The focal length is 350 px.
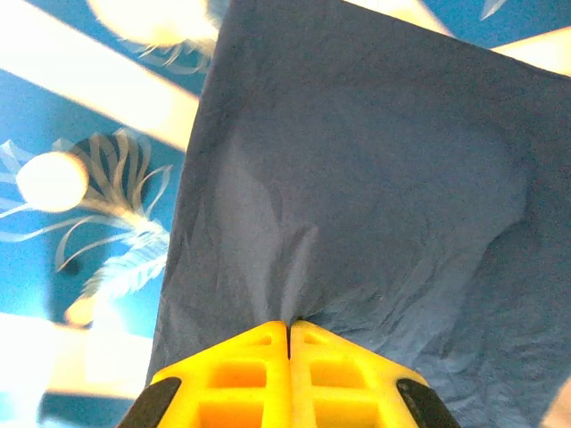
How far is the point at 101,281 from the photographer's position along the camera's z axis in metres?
0.69

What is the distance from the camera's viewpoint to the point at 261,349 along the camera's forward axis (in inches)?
2.99

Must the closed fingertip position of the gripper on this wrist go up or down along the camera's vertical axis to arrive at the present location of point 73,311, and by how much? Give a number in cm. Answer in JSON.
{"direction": "down", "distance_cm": 15.6}

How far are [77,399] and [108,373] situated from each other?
71mm

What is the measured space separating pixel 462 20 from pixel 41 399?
3.142 ft

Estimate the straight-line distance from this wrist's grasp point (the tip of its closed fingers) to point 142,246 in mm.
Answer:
694

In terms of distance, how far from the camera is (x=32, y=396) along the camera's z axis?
2.173 ft

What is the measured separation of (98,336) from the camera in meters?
0.70

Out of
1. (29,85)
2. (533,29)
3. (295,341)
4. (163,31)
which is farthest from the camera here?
(163,31)

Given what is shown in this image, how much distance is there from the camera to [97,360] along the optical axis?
70.8 cm

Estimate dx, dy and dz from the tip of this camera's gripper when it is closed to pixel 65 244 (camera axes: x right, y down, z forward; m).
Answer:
(-0.411, 0.024, 0.559)

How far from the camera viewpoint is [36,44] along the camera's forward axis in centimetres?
59.2

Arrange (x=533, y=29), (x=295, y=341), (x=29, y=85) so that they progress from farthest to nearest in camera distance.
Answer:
(x=29, y=85)
(x=533, y=29)
(x=295, y=341)

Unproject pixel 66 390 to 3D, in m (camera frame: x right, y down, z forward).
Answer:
(-0.431, 0.349, 0.687)

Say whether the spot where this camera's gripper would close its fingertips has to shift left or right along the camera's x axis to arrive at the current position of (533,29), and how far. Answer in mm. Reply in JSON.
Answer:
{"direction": "right", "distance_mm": 312}

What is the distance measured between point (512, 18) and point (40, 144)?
749mm

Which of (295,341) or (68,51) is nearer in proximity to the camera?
(295,341)

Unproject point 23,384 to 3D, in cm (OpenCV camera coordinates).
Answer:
(-48.9, 32.1, 65.3)

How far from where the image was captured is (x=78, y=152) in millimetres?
645

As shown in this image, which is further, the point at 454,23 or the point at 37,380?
the point at 37,380

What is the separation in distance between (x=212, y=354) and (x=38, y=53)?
0.73 m

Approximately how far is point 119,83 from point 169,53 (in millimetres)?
118

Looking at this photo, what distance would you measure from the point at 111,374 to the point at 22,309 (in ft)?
0.72

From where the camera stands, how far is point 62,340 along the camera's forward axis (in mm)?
672

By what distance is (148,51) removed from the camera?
677 mm

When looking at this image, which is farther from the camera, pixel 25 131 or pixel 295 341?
pixel 25 131

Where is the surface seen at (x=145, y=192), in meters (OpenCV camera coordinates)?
(-0.281, -0.045, 0.713)
